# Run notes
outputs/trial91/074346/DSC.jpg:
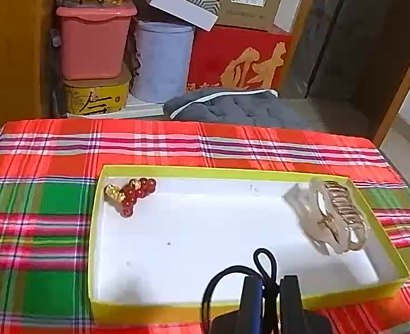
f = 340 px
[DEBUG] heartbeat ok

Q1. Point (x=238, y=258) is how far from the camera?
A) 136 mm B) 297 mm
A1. B

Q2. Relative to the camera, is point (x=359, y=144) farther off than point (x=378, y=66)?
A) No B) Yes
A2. A

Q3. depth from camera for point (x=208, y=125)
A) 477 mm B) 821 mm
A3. A

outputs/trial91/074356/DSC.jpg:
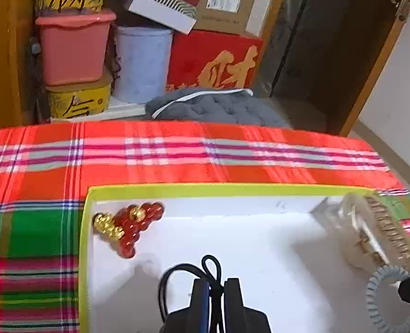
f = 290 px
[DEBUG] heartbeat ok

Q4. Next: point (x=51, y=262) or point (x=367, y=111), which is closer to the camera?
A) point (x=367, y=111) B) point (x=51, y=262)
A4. B

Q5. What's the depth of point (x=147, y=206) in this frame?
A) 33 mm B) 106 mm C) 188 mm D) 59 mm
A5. C

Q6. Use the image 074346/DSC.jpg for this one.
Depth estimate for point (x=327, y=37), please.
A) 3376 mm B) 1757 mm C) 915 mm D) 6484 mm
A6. B

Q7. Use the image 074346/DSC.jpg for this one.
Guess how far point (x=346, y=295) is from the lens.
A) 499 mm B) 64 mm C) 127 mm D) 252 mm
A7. D

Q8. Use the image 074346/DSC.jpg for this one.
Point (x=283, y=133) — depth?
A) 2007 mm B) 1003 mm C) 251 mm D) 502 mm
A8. D

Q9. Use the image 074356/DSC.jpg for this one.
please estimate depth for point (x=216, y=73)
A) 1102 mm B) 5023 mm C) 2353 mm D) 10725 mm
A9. A

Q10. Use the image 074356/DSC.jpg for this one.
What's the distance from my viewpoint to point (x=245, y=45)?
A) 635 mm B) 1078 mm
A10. B

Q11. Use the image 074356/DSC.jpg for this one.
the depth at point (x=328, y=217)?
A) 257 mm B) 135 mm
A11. A

